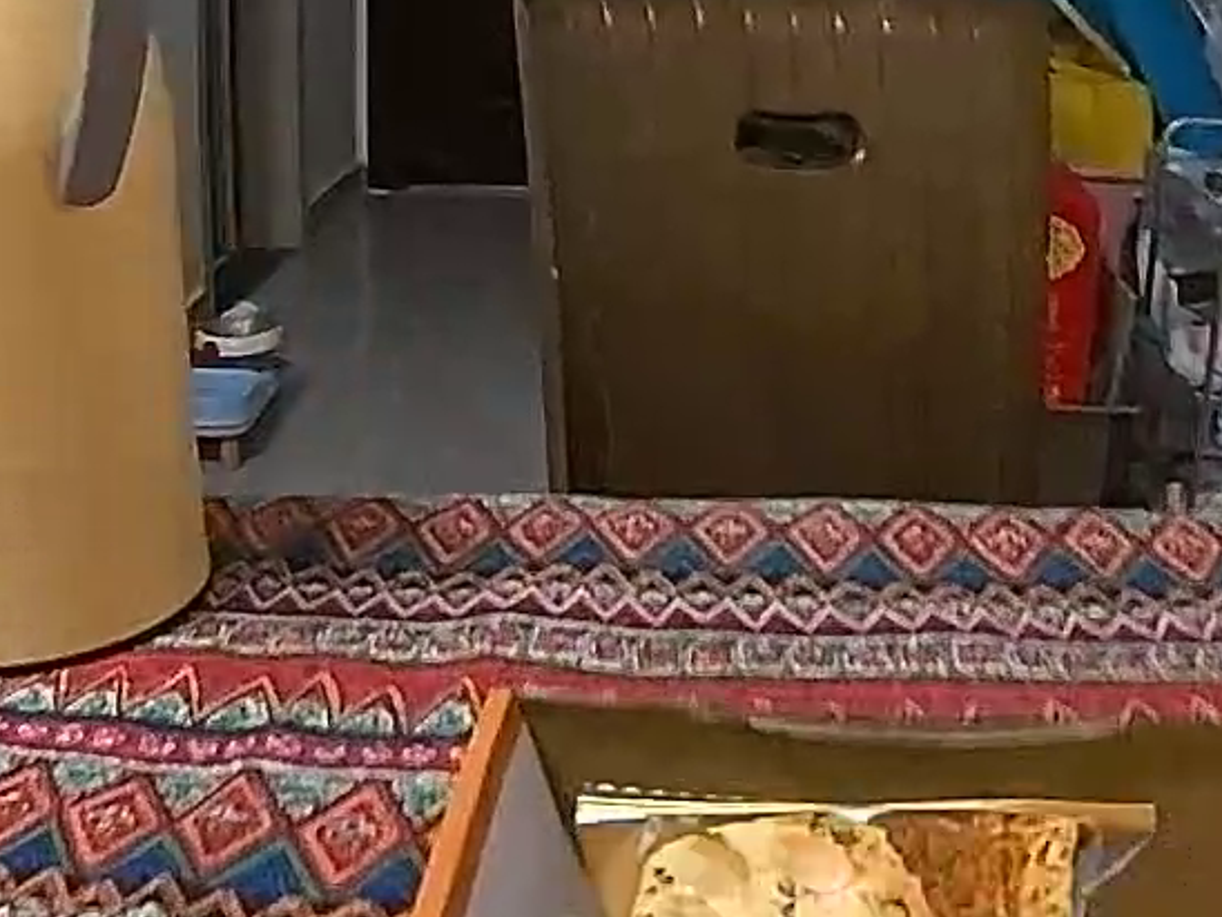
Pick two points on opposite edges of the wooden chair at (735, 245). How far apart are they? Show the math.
Actual span ≈ 37.5 cm
Opposite edges: (531, 245), (1044, 245)
Span in pixels = 1044 - 531 = 513 px
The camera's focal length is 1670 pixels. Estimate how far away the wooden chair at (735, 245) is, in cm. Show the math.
Depth = focal length * actual span / span in pixels = 1670 * 37.5 / 513 = 122.1 cm
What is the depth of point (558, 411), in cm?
114.6
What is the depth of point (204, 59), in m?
3.262
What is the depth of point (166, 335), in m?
0.533
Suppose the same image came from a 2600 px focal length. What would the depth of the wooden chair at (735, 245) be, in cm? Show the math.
Depth = focal length * actual span / span in pixels = 2600 * 37.5 / 513 = 190.1 cm
